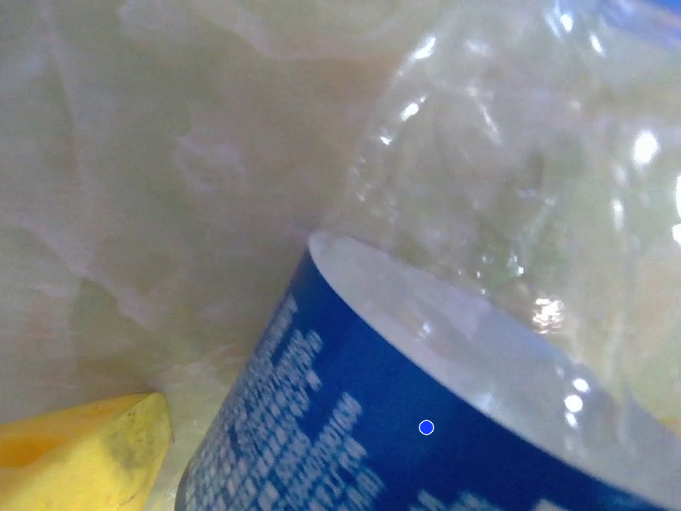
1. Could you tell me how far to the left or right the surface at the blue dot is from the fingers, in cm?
Right 0.9 centimeters
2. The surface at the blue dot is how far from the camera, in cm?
4.8 centimeters
